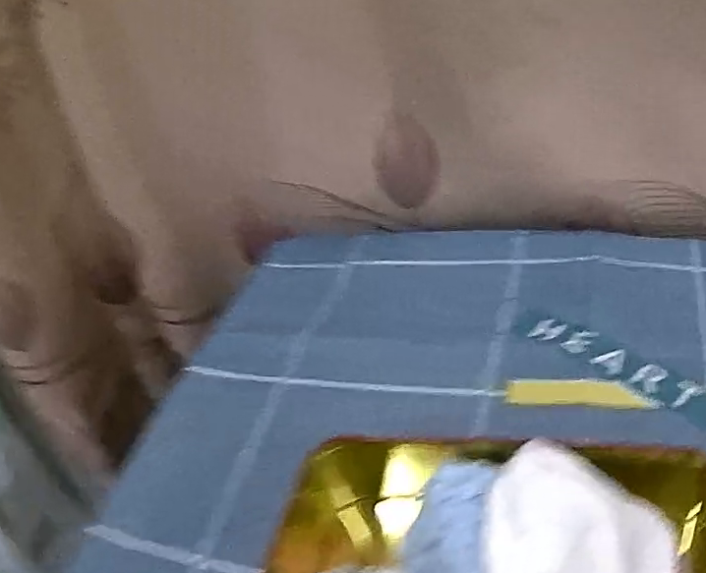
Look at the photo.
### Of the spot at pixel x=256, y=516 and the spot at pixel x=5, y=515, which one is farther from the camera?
the spot at pixel x=5, y=515

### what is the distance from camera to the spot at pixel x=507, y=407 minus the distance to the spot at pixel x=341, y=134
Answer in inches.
-5.6 inches

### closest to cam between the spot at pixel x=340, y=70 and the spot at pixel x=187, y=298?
the spot at pixel x=340, y=70

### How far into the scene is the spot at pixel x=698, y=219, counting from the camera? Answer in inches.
15.2 inches

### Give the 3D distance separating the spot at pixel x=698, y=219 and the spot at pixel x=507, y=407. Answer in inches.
8.6 inches

